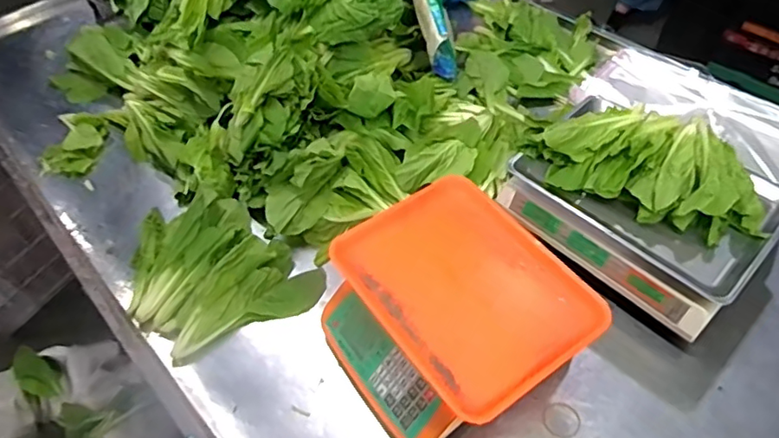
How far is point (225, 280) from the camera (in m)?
0.806
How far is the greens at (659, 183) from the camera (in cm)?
78.8
